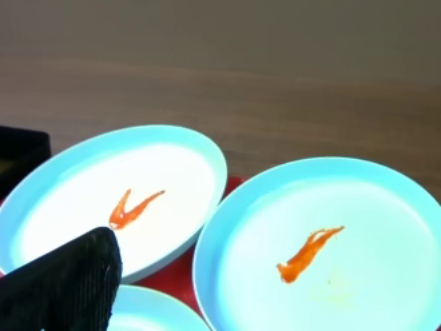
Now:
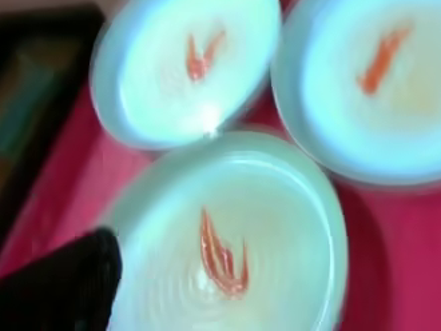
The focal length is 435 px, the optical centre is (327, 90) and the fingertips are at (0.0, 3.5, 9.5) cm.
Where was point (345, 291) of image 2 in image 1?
out of view
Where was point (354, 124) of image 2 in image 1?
[265, 306]
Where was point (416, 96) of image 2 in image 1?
[332, 292]
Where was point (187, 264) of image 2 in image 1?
out of view
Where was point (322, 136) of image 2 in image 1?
[229, 311]
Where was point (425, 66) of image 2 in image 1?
[346, 265]
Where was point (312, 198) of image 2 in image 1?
out of view
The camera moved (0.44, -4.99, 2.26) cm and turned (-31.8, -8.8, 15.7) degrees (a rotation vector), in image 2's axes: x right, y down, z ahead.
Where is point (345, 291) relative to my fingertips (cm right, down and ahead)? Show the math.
Same point in image 1: out of view, so can't triangulate
Depth ≈ 22.6 cm
Right of the camera = (x - centre x) × depth / focal length = (345 - 327) × 22.6 / 435 = 0.9 cm
Down from the camera = (y - centre y) × depth / focal length = (291 - 90) × 22.6 / 435 = 10.4 cm
Offset = (right, down, depth) - fingertips = (0.9, 10.4, 22.6) - (0.0, 3.5, 9.5) = (0.9, 6.9, 13.1) cm
Between the fingers? no
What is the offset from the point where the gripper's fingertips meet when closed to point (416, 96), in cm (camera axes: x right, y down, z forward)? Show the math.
Same point in image 1: (332, 292)
Lens distortion: small
With the camera's turn undone = (332, 292) rotated by (31.8, 8.8, -15.7) degrees = (416, 24)
Shift in y = 24 - 96 = -72 px
Pixels from centre = 24 - 90 = -66 px
Depth = (focal length × move down - pixels from centre × move ahead) / shift = (435 × (-4.99) - (-66) × 2.26) / (-72) = (-2170.65 - (-149.16)) / (-72) = -2021.49 / (-72) = 28.1 cm
Right of the camera = (x - centre x) × depth / focal length = (416 - 327) × 28.1 / 435 = 5.7 cm
Down from the camera = (y - centre y) × depth / focal length = (96 - 90) × 28.1 / 435 = 0.4 cm
Offset = (right, down, depth) - fingertips = (5.7, 0.4, 28.1) - (0.0, 3.5, 9.5) = (5.7, -3.1, 18.6) cm
Between the fingers? no
